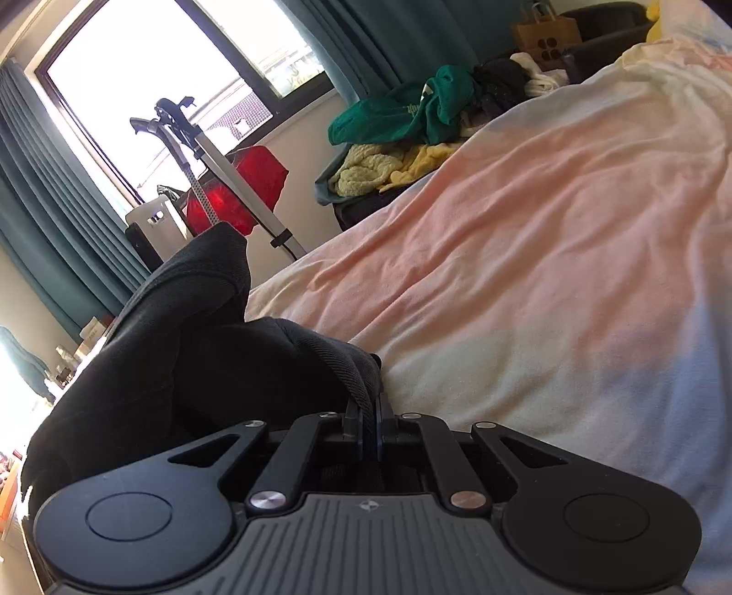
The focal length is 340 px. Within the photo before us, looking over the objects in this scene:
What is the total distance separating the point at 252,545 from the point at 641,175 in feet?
1.043

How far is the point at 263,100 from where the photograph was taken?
1260 mm

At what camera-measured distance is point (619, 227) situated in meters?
0.176

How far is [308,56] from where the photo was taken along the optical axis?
3.868ft

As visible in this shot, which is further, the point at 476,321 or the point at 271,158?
the point at 271,158

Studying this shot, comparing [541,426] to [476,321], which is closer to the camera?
[541,426]

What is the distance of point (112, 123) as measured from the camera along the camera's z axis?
3.807ft

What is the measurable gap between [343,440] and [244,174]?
1.116 m

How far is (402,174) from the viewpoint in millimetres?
968

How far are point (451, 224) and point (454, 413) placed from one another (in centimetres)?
16.8

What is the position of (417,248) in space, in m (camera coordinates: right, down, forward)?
(0.040, -0.060, 0.284)

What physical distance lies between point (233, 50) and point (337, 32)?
513mm

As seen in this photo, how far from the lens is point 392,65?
3.636 feet

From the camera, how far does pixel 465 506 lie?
0.185ft

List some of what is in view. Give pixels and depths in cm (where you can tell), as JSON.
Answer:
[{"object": "bed sheet", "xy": [526, 256], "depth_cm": 21.2}, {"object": "red bag", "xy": [263, 175], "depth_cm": 101.8}, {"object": "black garment", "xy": [183, 339]}, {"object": "garment steamer stand", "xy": [220, 156], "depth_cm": 78.7}]

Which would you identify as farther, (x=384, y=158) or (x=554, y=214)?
(x=384, y=158)

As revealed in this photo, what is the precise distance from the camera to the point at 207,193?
943 millimetres

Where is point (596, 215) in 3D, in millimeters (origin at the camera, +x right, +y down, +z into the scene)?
(162, -73, 195)
